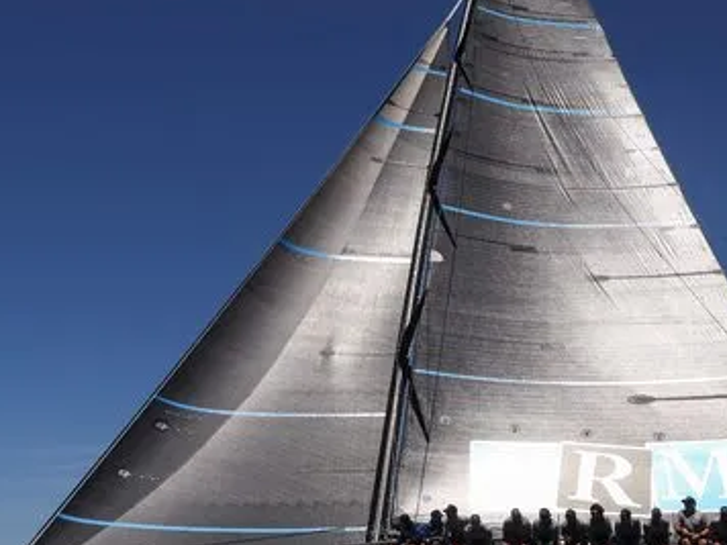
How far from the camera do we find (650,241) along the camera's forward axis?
56.3ft

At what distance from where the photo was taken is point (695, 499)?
14754 mm

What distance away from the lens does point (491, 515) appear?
1506 centimetres

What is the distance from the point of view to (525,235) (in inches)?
683

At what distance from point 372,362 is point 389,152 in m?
4.22

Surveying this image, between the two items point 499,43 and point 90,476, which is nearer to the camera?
point 90,476

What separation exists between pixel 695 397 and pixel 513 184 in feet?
15.2

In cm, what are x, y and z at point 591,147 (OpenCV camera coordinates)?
(387, -212, 1839)

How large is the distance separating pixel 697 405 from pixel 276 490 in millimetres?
6319

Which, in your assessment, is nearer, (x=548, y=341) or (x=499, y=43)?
(x=548, y=341)

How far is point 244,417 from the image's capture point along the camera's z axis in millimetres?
16460

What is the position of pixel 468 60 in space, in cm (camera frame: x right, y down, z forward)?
(185, -372, 1916)

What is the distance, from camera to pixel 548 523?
13.3 metres

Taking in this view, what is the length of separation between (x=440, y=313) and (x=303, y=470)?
3114mm

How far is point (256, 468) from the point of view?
16.1 meters

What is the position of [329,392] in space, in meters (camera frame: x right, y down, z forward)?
(-0.52, 1.86, 16.88)

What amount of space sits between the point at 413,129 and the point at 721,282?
640 centimetres

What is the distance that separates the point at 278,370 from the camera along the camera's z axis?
55.5 feet

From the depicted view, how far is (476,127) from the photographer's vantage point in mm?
18435

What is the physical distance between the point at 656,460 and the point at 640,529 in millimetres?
2307
